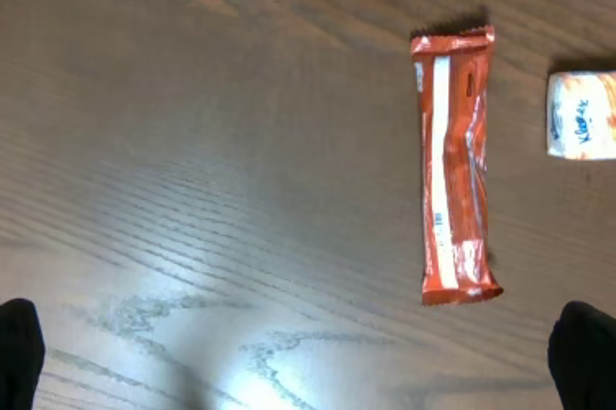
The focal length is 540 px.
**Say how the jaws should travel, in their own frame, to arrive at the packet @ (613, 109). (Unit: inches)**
It's 7.8 inches right, 2.1 inches down and 9.2 inches forward.

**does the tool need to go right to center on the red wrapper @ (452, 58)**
yes

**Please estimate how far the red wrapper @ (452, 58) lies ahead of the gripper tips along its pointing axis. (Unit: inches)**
Something like 10.3 inches.

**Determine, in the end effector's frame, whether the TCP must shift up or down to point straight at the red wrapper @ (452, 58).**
Move down.

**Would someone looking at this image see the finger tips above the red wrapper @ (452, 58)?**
No.

